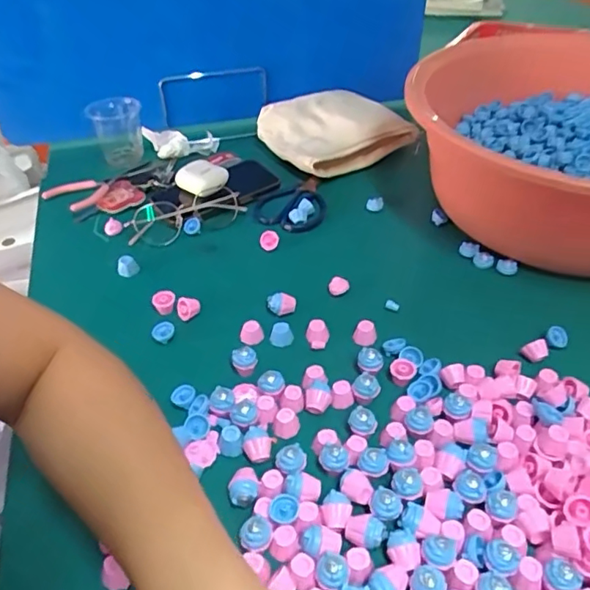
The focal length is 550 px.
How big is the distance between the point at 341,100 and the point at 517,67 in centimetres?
21.6

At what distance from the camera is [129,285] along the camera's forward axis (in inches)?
21.88

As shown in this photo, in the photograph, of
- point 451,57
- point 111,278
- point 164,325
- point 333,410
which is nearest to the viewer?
point 333,410

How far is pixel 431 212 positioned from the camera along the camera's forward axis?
0.609m

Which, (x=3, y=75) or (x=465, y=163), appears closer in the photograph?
(x=465, y=163)

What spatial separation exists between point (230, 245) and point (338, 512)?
321 millimetres

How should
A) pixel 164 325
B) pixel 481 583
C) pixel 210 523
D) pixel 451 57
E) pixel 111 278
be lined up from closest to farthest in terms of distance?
pixel 210 523
pixel 481 583
pixel 164 325
pixel 111 278
pixel 451 57

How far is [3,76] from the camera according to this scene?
70.3 cm

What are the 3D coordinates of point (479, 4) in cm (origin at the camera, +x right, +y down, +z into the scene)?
(41.0, -64.5, 122.6)

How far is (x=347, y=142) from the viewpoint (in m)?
0.658

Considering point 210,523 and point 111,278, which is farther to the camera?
point 111,278

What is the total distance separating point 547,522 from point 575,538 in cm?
1.8

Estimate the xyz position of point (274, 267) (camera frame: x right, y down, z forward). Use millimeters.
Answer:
(-21, -28, 561)

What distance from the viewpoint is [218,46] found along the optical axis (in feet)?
2.380

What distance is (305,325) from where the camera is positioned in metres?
0.499

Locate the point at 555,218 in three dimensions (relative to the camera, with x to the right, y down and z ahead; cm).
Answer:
(22.0, -6.5, 46.5)

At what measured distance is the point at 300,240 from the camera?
596 millimetres

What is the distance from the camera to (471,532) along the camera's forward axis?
34.5 cm

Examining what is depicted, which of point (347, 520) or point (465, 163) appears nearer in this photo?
point (347, 520)

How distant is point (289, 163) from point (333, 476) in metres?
0.428

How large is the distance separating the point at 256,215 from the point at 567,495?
410 mm

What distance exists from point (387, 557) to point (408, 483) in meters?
0.047

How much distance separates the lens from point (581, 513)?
0.342 m
